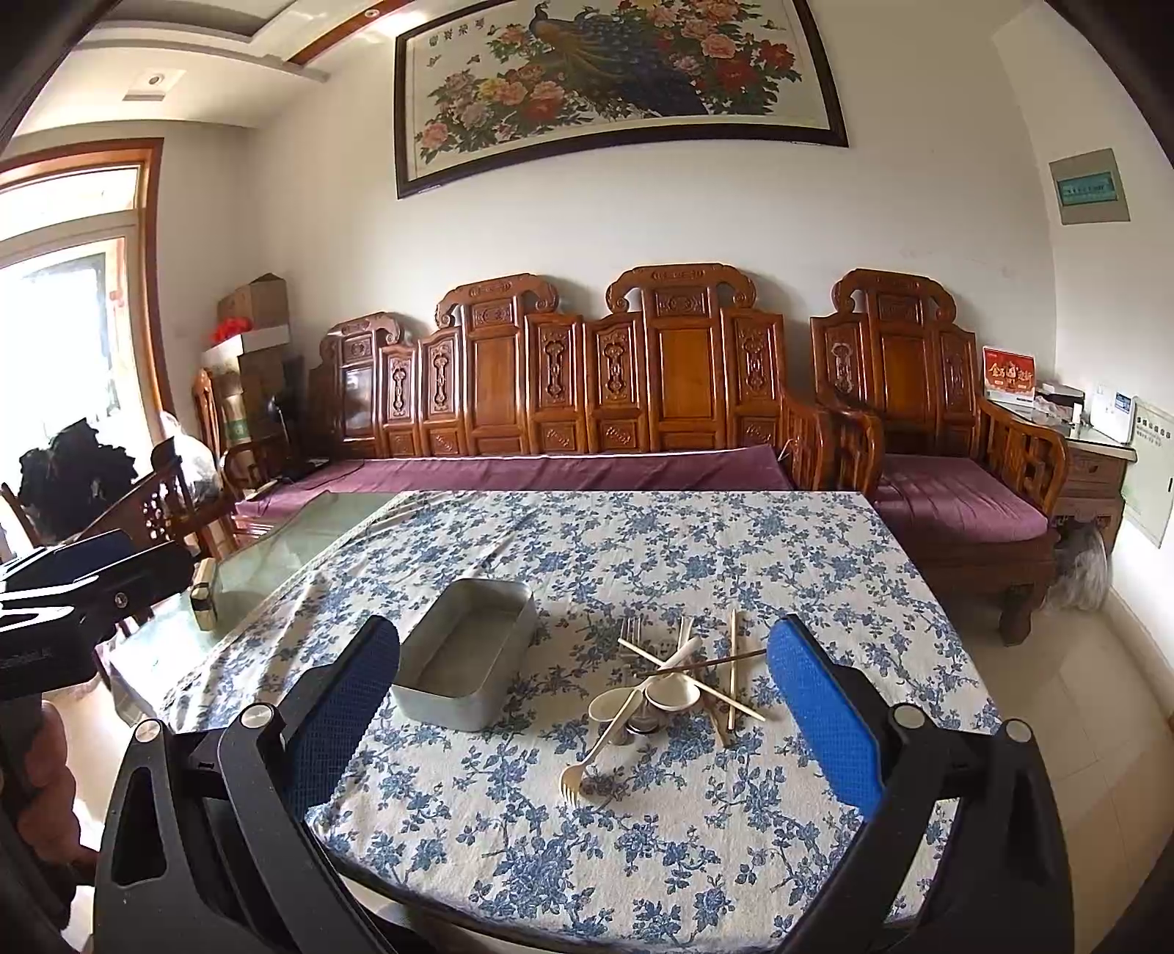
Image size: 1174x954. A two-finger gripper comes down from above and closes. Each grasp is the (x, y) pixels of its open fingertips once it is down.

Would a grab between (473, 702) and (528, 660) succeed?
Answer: Yes

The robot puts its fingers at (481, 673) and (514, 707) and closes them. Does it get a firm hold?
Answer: Yes

